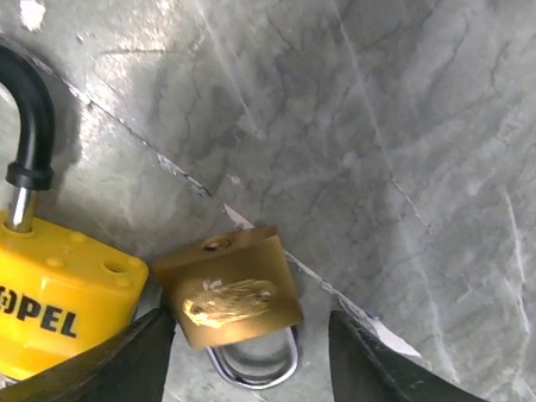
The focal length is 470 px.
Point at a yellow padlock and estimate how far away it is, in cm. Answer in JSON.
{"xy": [44, 290], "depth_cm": 11.5}
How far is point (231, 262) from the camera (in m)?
0.129
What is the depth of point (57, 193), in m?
0.129
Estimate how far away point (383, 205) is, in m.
0.134
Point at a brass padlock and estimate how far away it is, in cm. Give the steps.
Location: (228, 287)
Edges: (183, 331), (296, 293)
Apparent size = sqrt((296 - 183)^2 + (331 - 293)^2) = 119 px
Physical size: about 3.5 cm
Distance = focal length * physical size / apparent size = 470 * 3.5 / 119 = 13.8 cm
